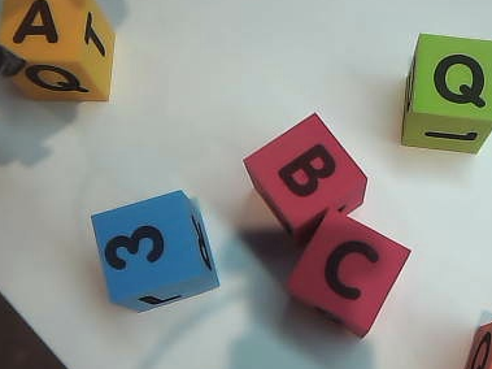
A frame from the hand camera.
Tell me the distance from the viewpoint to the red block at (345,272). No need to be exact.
Approx. 12 inches.
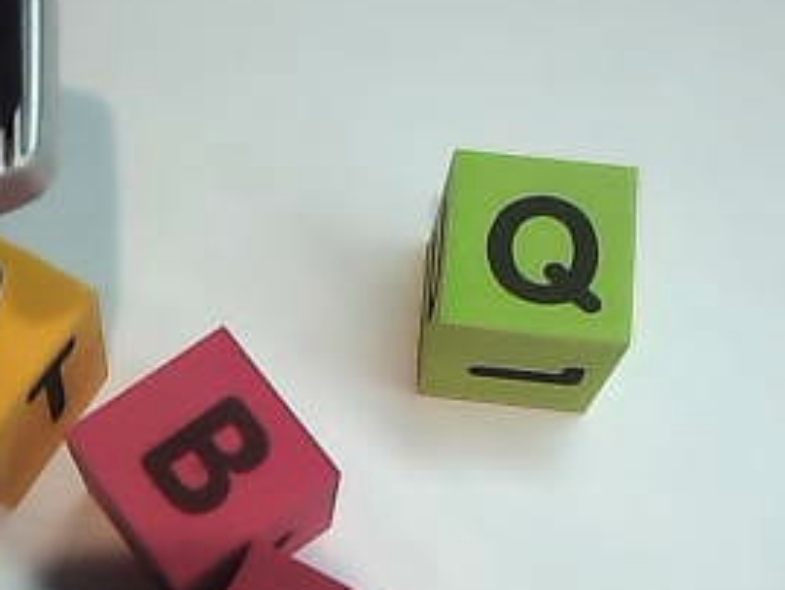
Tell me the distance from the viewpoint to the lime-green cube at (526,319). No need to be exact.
Approx. 13 inches.
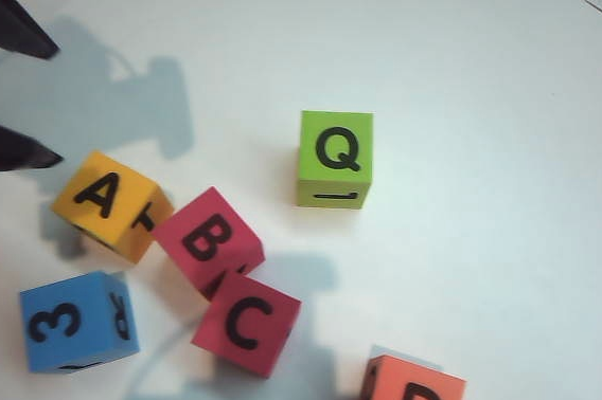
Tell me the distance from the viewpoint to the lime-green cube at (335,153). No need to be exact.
Approx. 13 inches.
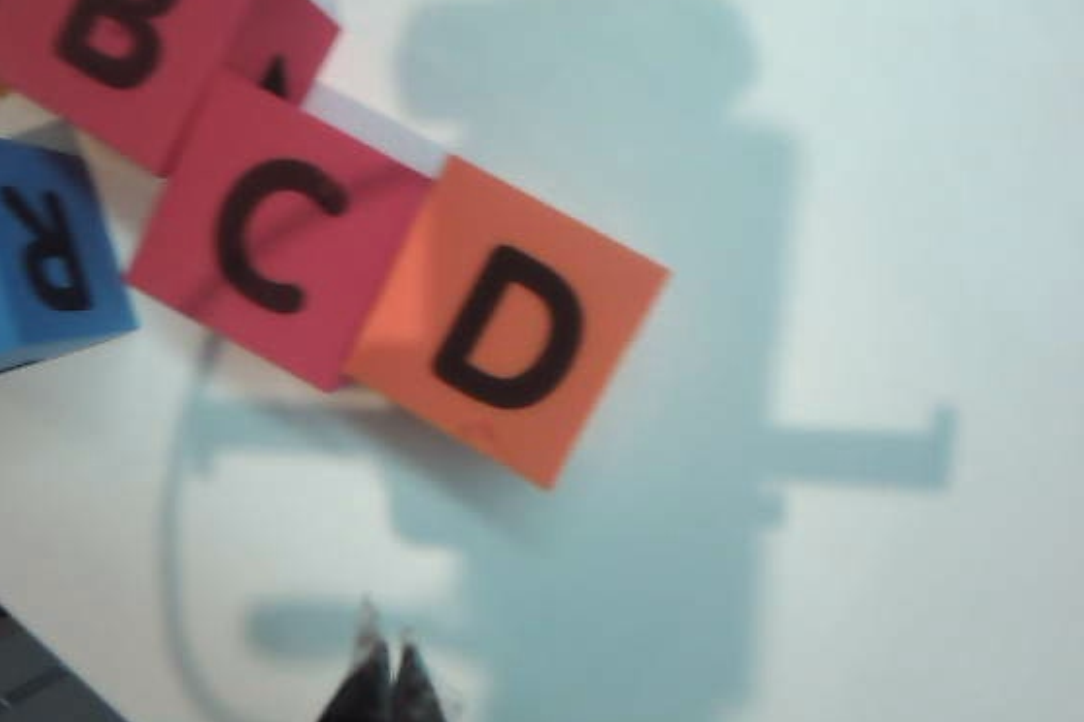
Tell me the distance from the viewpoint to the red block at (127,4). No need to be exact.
Approx. 7 inches.
